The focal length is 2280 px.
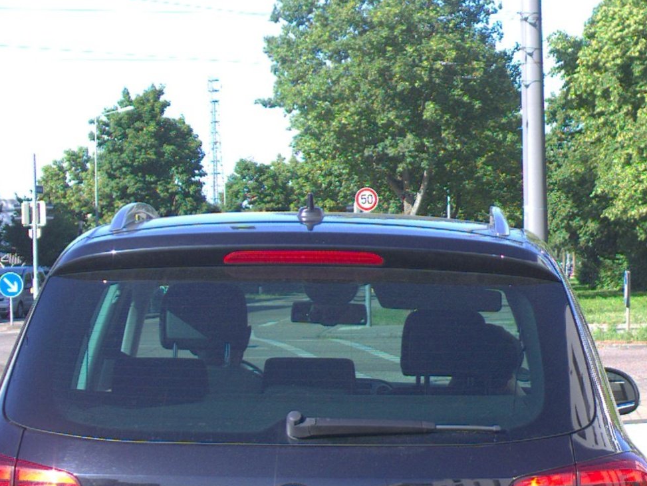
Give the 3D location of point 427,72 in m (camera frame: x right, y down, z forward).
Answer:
(3.05, -4.92, 66.57)

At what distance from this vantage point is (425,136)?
67.8 meters

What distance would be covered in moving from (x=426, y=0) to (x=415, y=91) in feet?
9.47

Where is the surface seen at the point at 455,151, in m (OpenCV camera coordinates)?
(4.00, -2.75, 69.06)

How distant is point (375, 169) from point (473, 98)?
4052 mm

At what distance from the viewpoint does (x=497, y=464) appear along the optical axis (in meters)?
4.76

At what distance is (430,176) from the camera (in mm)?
69761

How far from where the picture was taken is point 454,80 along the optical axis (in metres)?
66.8

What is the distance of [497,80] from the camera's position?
67022 millimetres

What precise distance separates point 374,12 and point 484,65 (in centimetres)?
358

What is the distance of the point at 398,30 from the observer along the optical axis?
66.9 m

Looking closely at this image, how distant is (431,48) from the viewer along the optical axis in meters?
66.3

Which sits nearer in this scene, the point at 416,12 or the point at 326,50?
the point at 416,12

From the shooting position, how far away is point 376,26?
67.5 metres

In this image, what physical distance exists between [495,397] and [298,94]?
2623 inches

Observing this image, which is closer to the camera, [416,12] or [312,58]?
[416,12]

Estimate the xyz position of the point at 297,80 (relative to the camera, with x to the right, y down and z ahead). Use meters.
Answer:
(-0.78, -4.90, 69.35)

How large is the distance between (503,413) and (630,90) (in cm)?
4726

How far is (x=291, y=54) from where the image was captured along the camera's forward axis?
7049cm

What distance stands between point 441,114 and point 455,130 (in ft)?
7.67
